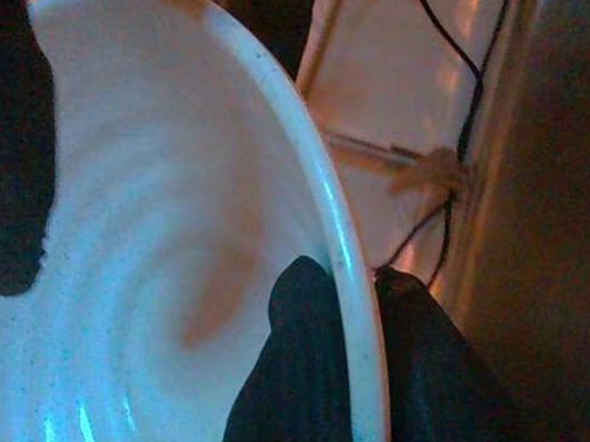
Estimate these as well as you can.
**Question:** Depth reading at pixel (473,266)? No need to be exact.
**Answer:** ~42 centimeters.

**Question:** Can you tell if pixel (451,115) is closer to the camera than pixel (42,323)? True or false?
**Answer:** False.

**Question:** So how far away from us is pixel (365,148) in this picture? No need to be exact.
**Answer:** ~51 centimeters.

